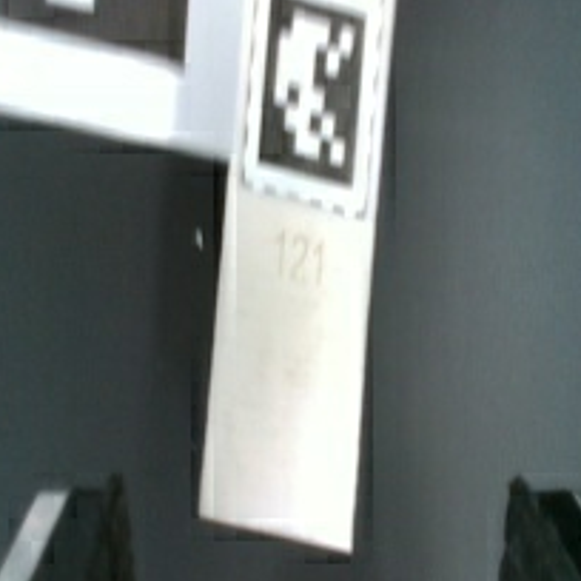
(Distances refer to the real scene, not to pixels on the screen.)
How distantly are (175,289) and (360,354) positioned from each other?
0.052m

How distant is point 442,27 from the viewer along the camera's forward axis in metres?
0.124

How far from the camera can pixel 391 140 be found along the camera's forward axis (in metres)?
0.122

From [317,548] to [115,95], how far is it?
0.275 ft

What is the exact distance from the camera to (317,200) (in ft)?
0.293

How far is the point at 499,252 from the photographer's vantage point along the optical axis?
125 mm

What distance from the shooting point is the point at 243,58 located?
3.47 inches

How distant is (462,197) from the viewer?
0.124m

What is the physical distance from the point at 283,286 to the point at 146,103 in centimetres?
5.1

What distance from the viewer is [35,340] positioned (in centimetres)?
11.3

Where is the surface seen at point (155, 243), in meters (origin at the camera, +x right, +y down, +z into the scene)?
(-0.035, -0.007, 0.116)

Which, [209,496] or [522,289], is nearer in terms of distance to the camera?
[209,496]

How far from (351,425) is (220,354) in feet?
0.089

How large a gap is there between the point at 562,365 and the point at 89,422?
5.03 inches

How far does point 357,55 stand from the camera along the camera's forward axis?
0.090m

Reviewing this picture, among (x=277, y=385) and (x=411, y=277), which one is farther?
(x=411, y=277)

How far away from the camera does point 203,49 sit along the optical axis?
0.115m

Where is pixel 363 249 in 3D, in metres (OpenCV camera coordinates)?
(0.015, -0.005, 0.090)

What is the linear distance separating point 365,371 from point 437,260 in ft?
0.086

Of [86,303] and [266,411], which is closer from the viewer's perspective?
[266,411]

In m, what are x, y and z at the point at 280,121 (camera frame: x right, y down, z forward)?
(-0.002, -0.019, 0.088)
